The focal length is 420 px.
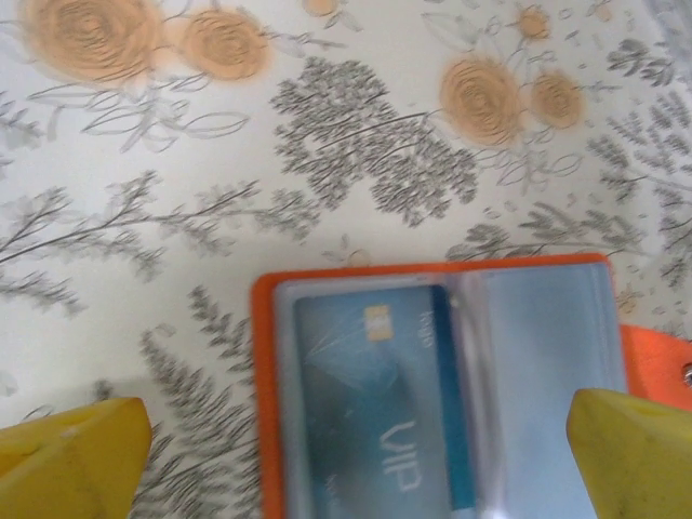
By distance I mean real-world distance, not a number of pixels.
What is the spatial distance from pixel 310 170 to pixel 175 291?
2.44 inches

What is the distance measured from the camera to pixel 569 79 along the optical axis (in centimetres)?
19.9

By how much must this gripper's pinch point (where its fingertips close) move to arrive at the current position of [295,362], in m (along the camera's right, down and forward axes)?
(-0.019, -0.002, 0.037)

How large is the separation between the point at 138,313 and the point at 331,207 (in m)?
0.072

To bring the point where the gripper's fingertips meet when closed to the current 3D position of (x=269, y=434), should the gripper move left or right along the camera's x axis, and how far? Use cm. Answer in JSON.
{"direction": "left", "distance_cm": 2.7}

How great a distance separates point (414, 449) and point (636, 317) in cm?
12.6

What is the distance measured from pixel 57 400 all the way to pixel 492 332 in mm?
139

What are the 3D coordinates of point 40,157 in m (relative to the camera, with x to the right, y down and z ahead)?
(-0.093, -0.031, 0.126)

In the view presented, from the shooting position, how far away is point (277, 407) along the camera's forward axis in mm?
132

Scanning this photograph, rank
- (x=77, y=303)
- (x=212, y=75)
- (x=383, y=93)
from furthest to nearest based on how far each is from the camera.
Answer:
1. (x=383, y=93)
2. (x=212, y=75)
3. (x=77, y=303)

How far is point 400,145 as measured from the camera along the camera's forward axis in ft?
0.541

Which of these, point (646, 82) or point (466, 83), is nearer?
point (466, 83)

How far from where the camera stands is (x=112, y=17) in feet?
0.454

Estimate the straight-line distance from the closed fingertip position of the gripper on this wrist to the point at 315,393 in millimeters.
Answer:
39

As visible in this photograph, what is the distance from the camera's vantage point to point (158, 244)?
5.22 inches

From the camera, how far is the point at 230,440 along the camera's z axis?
0.428 ft

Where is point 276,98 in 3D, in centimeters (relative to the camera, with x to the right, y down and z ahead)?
(-2.7, -5.8, 15.2)

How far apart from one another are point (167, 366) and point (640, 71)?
259 millimetres

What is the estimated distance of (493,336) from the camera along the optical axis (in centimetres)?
15.1

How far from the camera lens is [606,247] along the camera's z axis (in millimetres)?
190

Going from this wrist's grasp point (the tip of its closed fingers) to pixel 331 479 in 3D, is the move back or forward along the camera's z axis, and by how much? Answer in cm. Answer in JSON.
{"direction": "forward", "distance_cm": 3.4}

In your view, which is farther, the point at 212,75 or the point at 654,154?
the point at 654,154

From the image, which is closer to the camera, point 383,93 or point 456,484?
point 456,484

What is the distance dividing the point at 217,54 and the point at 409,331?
0.385 ft

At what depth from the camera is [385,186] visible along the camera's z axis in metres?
0.160

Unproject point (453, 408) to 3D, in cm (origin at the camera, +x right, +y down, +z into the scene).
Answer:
(3.5, 5.0, 14.2)

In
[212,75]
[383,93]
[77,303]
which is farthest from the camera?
[383,93]
